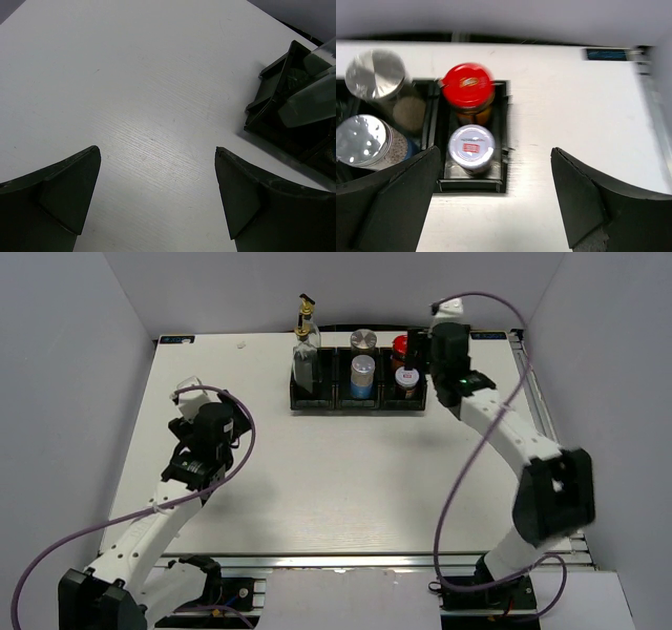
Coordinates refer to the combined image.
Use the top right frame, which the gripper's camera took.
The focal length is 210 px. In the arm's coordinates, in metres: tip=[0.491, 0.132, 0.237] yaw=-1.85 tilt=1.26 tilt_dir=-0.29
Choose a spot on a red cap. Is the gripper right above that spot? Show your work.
Red cap: at (467, 87)
Spot straight below the gripper: (496, 181)
Gap right in the picture ≈ -0.037 m
Gap up in the picture ≈ 0.103 m
Picture right, in the arm's axes = (cos(yaw), sin(yaw)) = (cos(-1.85), sin(-1.85)) = (-0.276, -0.961)
Picture up, in the arm's axes = (-sin(yaw), cos(yaw)) = (0.961, -0.276)
Move = gap right × picture right + gap up × picture up = -0.037 × (-0.276, -0.961) + 0.103 × (0.961, -0.276) = (0.109, 0.007) m
Goal = tip + move = (0.491, 0.132) + (0.109, 0.007) = (0.600, 0.139) m
Length of the move = √(0.109² + 0.007²) = 0.109 m
Lined up (within 0.02 m)? 0.109 ≥ 0.02, so no
